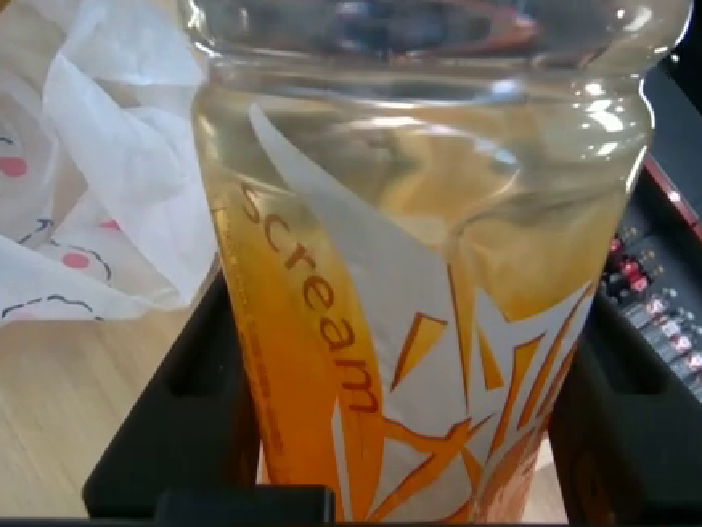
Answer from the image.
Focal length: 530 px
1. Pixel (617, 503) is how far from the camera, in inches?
3 inches
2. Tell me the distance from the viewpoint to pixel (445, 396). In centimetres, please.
7 centimetres
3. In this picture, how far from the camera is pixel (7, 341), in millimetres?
238 millimetres
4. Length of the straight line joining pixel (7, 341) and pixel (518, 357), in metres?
0.24 metres
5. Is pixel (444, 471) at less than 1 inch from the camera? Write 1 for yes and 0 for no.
0
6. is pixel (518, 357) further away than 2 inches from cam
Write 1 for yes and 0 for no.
1
